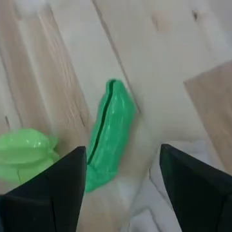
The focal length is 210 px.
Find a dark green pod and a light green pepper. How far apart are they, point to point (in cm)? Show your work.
Dark green pod: at (110, 134), depth ≈ 16.6 cm
Light green pepper: at (20, 154), depth ≈ 17.5 cm
Offset across the image ≈ 7.8 cm
Depth offset = 17.5 − 16.6 = 0.9 cm
Straight-line distance = √(offset across the image² + depth offset²) = √(7.8² + 0.9²) = 7.9 cm
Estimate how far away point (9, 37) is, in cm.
24.3
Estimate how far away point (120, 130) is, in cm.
16.7
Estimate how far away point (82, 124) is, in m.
0.204
